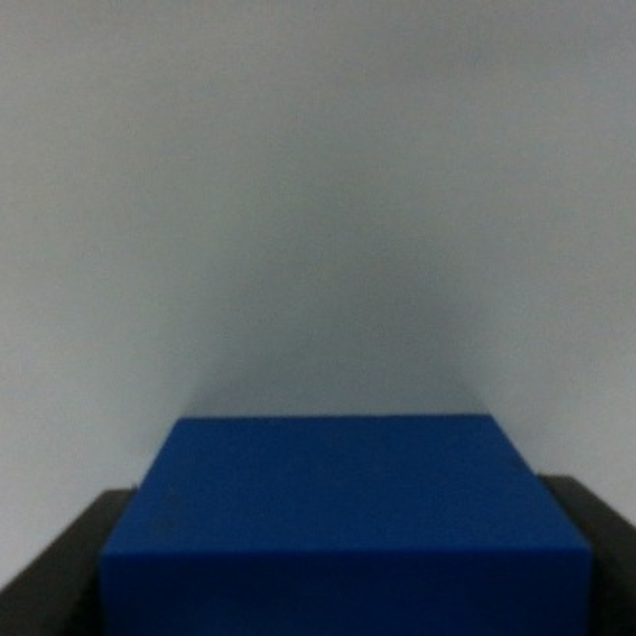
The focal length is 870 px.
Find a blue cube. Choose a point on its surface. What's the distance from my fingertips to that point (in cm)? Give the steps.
Where the fingertips would meet: at (350, 588), depth ≈ 11.9 cm
Blue cube: at (345, 561), depth ≈ 9.6 cm
Ahead = object depth − fingertip depth = 9.6 − 11.9 = -2.3 cm
Right of the fingertips ≈ -0.2 cm
Down from the fingertips ≈ -0.9 cm
Straight-line distance = √(ahead² + right² + down²) = √((-2.3)² + (-0.2)² + (-0.9)²) = 2.5 cm
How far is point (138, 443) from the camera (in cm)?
13.9
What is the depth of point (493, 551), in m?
0.10
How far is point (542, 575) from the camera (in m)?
0.10
